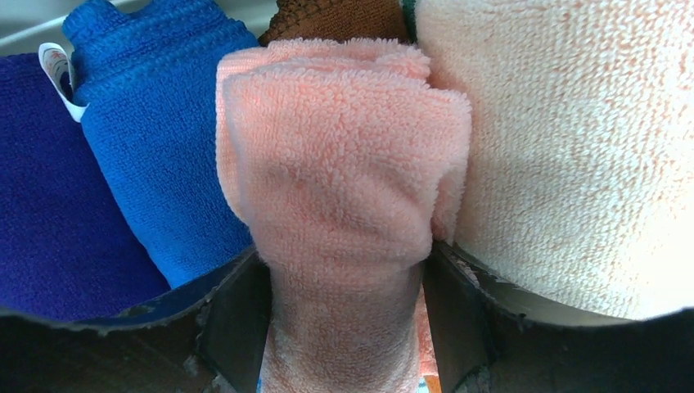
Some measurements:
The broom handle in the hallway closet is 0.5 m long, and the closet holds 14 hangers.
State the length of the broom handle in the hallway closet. The broom handle in the hallway closet is 0.5 m long.
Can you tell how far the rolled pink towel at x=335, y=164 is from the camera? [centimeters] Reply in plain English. The rolled pink towel at x=335, y=164 sits 9.2 cm from the camera.
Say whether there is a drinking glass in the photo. No, there is no drinking glass in the photo.
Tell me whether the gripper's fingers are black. Yes, the gripper's fingers are black.
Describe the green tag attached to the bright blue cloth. The tag on the bright blue cloth is not green; it is a white loop with some small print on it.
